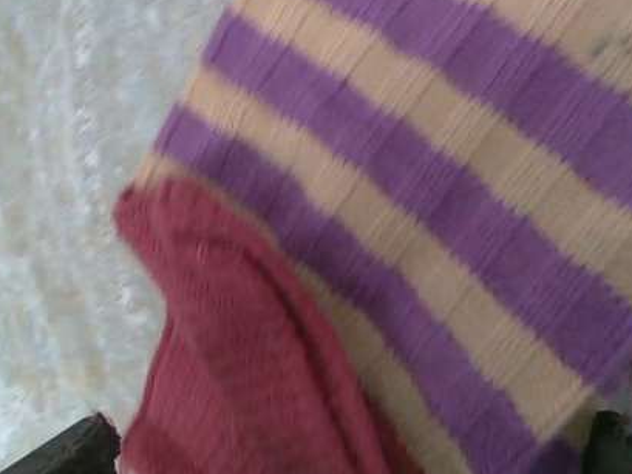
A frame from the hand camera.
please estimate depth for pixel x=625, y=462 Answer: about 80 millimetres
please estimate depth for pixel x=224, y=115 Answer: about 116 millimetres
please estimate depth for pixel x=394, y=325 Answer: about 101 millimetres
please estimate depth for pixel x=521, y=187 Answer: about 92 millimetres
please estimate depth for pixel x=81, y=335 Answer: about 150 millimetres
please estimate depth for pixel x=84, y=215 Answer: about 149 millimetres
